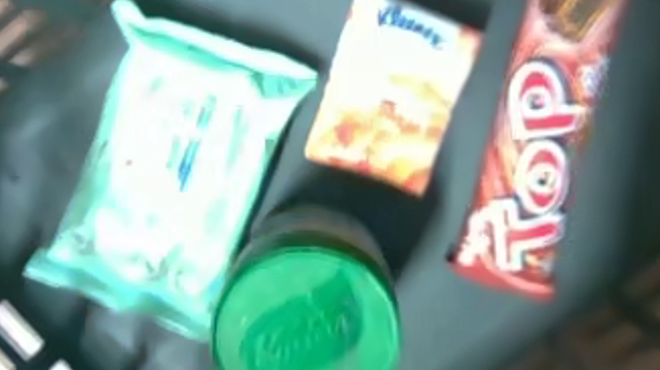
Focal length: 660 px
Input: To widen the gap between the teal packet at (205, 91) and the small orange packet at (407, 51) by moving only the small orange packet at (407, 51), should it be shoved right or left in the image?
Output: right
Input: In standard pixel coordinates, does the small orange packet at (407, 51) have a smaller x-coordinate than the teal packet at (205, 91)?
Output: no
